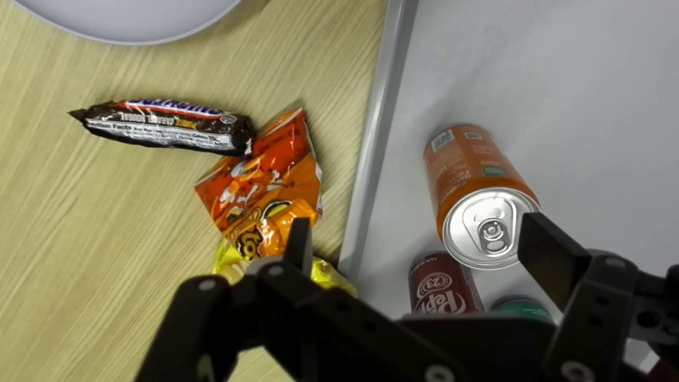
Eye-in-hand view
Q1. Which is nearer to the camera, would you say: pixel 534,345 or pixel 134,187?
A1. Pixel 534,345

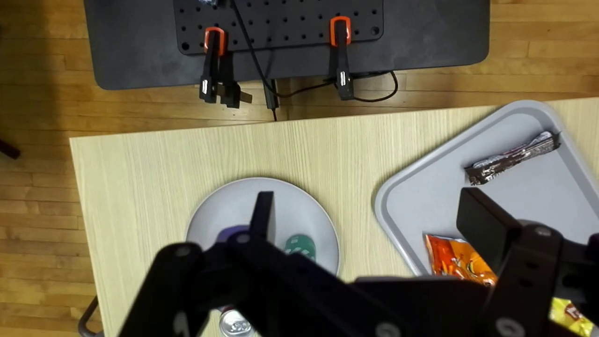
Q2. Which is nearer to the camera, would you say: pixel 485,214 or pixel 291,101?
A2. Pixel 485,214

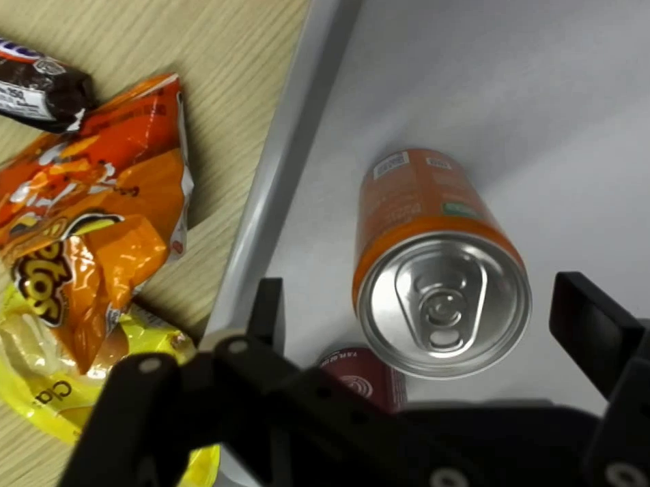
Q3. Which is nearer to the camera, would you say: pixel 128,391 or pixel 487,226?
A3. Pixel 128,391

